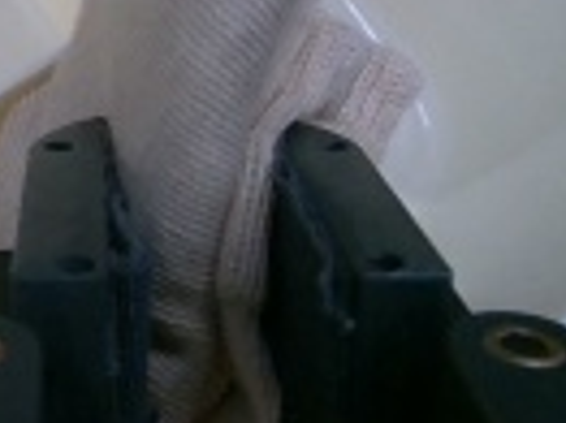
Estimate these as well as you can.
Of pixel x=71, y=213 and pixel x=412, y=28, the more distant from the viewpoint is pixel x=412, y=28.
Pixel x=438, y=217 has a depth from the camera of 7.4 inches.
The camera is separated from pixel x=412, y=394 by 3.1 inches.
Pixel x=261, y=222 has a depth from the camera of 3.7 inches.
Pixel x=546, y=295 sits 4.7 inches from the camera.
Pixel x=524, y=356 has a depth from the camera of 2.9 inches.
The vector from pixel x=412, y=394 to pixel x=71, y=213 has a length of 1.3 inches.
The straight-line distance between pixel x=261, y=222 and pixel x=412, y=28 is 4.3 inches.
